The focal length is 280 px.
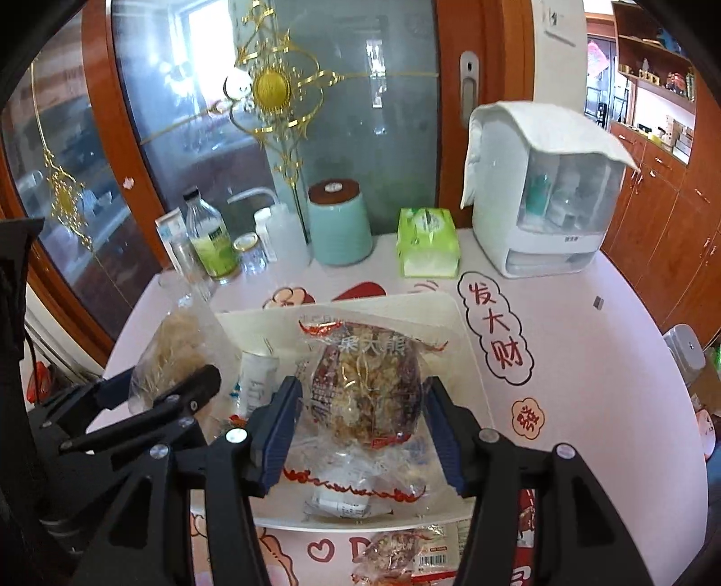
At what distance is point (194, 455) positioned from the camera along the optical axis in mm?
65

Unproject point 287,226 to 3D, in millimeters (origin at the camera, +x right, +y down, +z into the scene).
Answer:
(-127, -144, 443)

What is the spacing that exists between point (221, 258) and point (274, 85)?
1.102 feet

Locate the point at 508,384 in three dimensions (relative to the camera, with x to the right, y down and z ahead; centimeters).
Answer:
(19.4, 9.8, 31.8)

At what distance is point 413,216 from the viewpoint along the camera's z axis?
47.5cm

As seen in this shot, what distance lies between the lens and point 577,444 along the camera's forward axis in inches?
9.55

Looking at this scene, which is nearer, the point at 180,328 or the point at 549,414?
the point at 180,328

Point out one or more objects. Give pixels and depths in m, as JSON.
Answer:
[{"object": "white tray", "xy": [464, 334], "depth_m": 0.276}]

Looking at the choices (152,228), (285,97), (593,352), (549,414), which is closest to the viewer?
(549,414)

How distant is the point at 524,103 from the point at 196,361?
0.471 m

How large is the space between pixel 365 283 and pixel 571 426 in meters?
0.394

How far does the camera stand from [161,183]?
0.429 meters

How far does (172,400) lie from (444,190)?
568 millimetres

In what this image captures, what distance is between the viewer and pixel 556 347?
0.341 m

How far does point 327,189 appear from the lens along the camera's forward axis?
1.414 feet

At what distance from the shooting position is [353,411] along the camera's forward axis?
0.320ft

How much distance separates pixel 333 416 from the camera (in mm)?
98

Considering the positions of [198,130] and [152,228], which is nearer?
[198,130]
